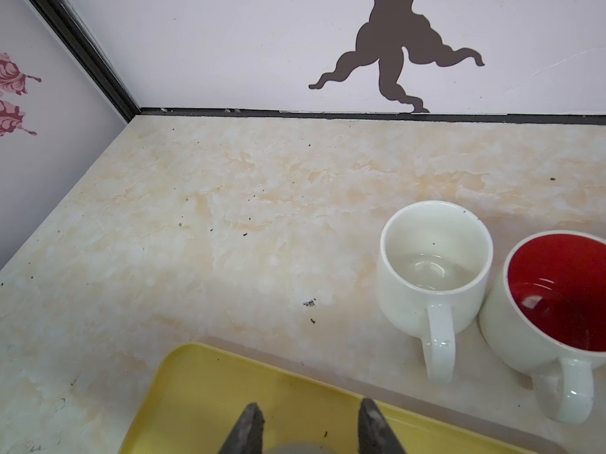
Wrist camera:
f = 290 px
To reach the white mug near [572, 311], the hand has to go right.
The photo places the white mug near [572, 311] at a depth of 252mm.
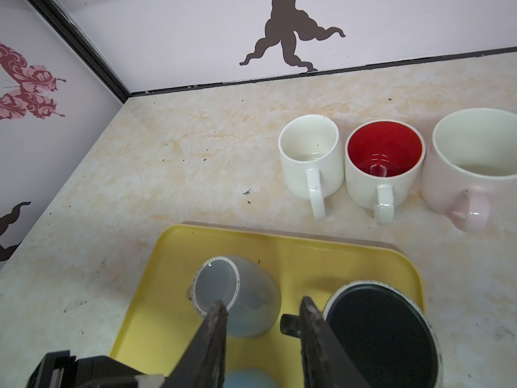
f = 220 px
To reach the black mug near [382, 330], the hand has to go right.
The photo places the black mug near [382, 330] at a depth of 167mm.
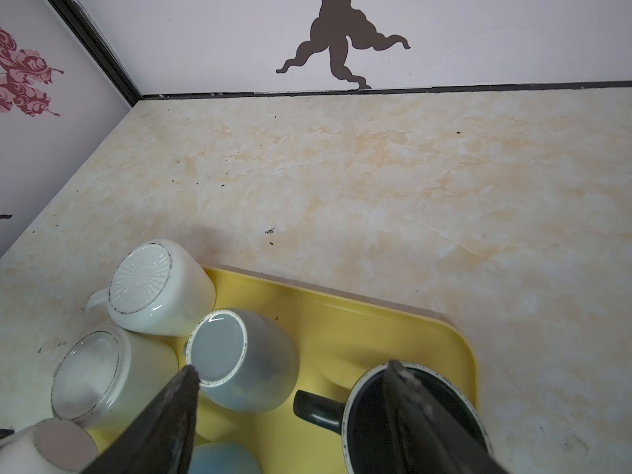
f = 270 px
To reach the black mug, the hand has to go right.
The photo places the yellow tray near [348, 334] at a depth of 279mm.
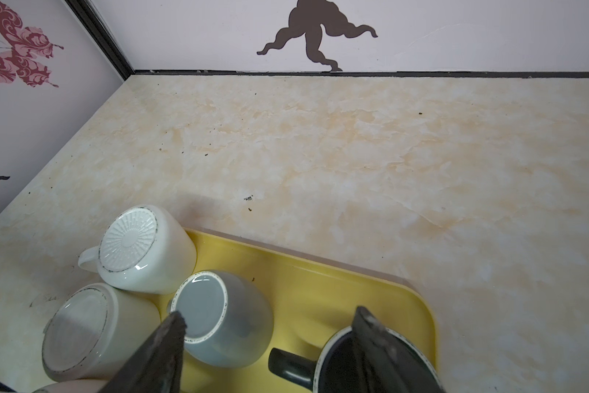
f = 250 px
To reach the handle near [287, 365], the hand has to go right.
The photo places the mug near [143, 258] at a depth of 261mm.
